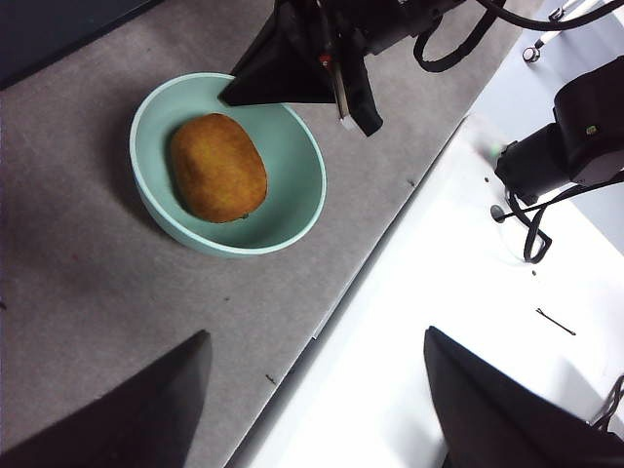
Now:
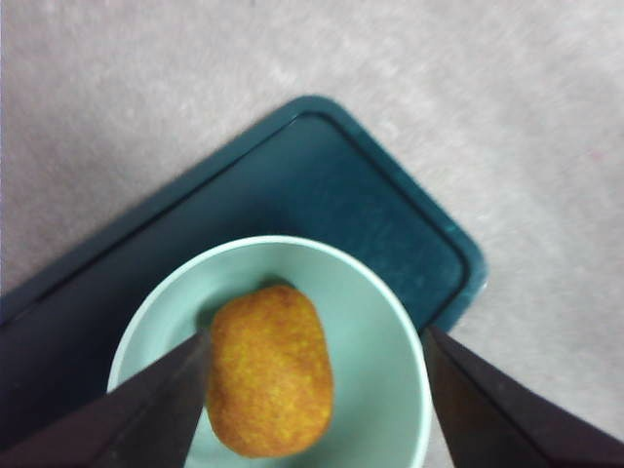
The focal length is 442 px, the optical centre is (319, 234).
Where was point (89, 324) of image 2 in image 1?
out of view
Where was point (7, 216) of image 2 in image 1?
out of view
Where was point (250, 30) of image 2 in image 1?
out of view
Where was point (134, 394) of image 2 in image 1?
on the gripper
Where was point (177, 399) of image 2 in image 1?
on the gripper
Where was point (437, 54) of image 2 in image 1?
out of view
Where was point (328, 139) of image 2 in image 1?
out of view
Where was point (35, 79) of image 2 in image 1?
out of view
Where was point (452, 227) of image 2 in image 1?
out of view
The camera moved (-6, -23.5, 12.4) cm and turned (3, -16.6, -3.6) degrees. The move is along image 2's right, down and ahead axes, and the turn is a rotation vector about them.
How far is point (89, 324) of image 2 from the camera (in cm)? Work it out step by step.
Same point in image 1: out of view, so can't triangulate
Depth by eye ≈ 20.9 cm
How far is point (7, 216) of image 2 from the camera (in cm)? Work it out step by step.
Same point in image 1: out of view, so can't triangulate
Depth by eye ≈ 22.0 cm
